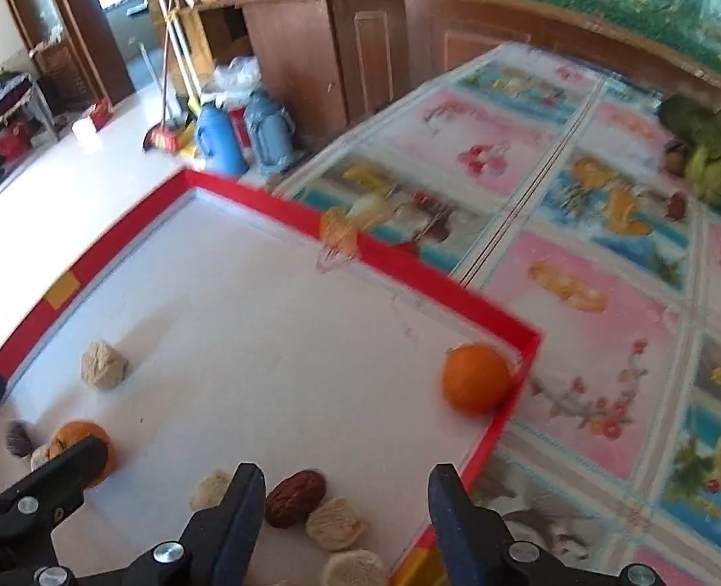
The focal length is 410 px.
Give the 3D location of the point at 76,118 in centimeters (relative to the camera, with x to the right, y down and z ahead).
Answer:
(-244.9, -169.2, 280.3)

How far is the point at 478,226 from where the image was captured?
0.270 metres

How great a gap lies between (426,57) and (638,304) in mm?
1316

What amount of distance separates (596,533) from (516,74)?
19.30 inches

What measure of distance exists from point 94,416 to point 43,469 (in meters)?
0.105

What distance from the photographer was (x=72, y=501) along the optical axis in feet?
0.318

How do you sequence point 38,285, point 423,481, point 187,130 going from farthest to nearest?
1. point 187,130
2. point 38,285
3. point 423,481

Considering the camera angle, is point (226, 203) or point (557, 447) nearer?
point (557, 447)

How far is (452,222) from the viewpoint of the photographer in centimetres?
27.4

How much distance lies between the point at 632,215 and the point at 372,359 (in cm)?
24.5

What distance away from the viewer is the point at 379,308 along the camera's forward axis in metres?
0.223

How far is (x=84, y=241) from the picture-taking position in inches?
61.38

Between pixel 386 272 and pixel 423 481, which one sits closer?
pixel 423 481

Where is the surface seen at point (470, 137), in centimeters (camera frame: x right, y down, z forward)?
(9.6, -14.0, 33.9)

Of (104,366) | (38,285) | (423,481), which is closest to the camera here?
(423,481)

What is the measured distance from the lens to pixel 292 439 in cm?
17.9

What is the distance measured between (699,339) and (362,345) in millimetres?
221

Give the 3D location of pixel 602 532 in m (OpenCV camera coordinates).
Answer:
(0.116, 0.105, 0.143)

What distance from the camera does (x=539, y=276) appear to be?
24.0cm

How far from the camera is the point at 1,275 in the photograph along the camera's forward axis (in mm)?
1551

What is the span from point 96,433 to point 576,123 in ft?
1.566

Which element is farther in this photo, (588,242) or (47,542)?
(588,242)

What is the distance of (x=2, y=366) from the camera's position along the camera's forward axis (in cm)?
19.2
